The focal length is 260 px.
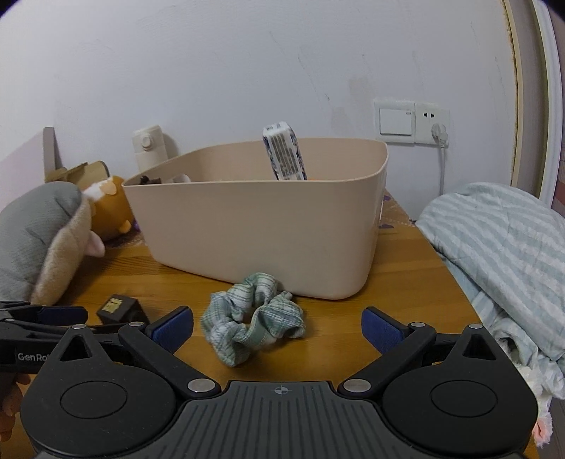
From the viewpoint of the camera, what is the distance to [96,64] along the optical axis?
1.278ft

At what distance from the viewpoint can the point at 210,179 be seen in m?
0.433

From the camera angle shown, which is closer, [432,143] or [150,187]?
[150,187]

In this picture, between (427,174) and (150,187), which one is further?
(427,174)

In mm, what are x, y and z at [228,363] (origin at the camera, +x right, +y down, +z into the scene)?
(-41, 90, 188)

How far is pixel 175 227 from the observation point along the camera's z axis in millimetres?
256

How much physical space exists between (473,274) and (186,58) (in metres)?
0.617

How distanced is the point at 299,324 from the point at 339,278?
57 millimetres

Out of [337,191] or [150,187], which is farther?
[150,187]

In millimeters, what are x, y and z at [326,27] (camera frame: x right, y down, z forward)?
(85, -418, 365)

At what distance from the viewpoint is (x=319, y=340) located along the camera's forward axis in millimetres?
208

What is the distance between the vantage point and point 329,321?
225 mm

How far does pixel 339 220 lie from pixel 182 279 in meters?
0.210

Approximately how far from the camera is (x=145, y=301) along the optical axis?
27.5 centimetres

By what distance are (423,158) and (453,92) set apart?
0.563 ft

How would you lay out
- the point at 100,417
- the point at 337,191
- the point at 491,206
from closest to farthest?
the point at 100,417, the point at 337,191, the point at 491,206

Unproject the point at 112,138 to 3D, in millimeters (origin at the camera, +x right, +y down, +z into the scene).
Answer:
(-401, -259, 493)

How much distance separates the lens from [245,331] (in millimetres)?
187

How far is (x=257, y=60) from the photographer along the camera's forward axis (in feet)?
1.349

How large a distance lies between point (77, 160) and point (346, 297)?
2.356 feet

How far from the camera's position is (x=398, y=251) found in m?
0.303

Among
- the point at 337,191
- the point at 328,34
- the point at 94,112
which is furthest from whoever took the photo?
the point at 94,112

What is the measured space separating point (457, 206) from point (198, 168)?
441 millimetres
